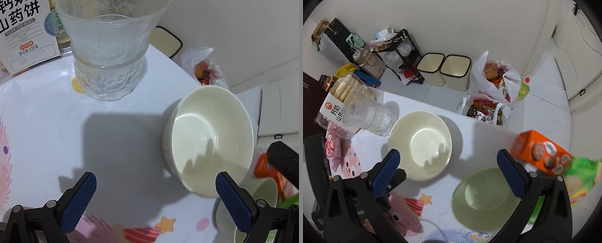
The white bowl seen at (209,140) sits 189mm from the camera.
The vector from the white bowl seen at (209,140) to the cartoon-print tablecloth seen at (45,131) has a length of 212mm.
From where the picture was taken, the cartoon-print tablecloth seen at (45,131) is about 136mm away.
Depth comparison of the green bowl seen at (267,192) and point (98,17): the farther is the green bowl seen at (267,192).
